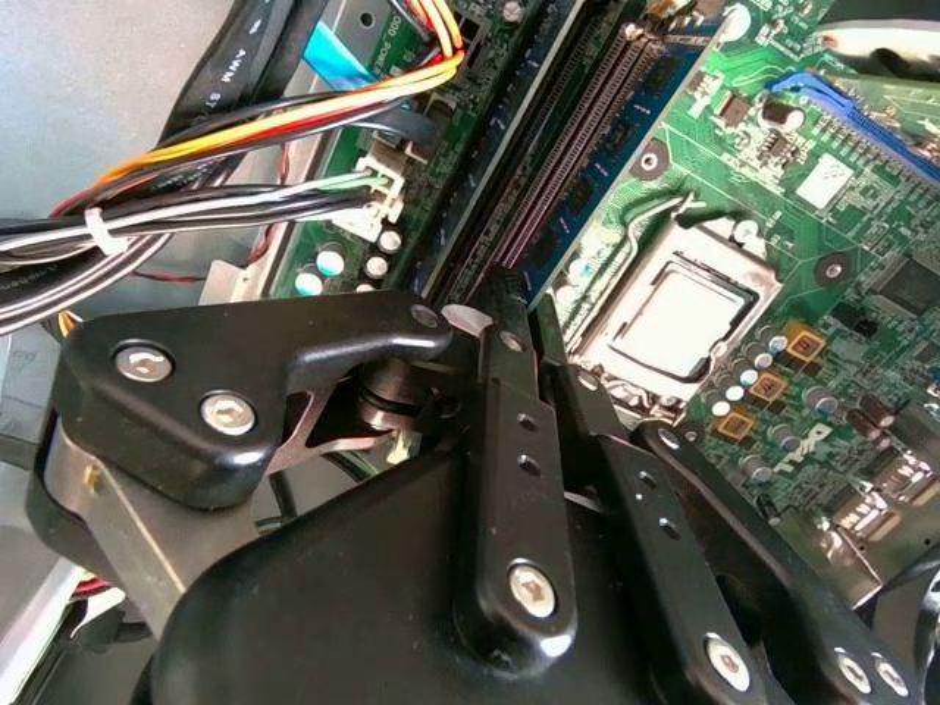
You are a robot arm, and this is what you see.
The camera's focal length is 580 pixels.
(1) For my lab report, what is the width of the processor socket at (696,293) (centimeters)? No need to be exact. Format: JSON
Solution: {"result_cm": 6}
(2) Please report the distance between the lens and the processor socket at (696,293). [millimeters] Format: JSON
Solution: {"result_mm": 180}
